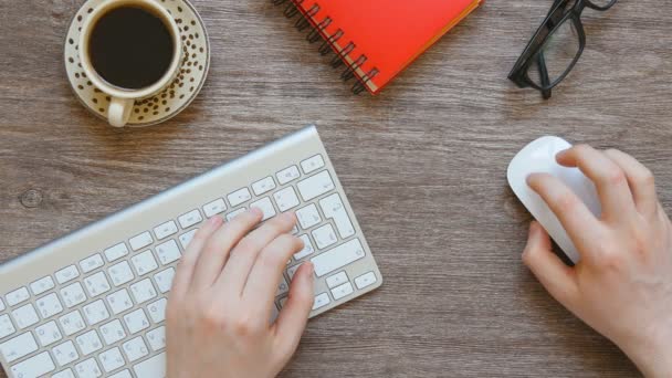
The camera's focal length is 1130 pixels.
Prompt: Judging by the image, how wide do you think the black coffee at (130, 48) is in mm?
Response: 61 millimetres

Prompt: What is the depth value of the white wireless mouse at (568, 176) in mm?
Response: 843 millimetres

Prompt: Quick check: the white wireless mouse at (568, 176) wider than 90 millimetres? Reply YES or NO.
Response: NO

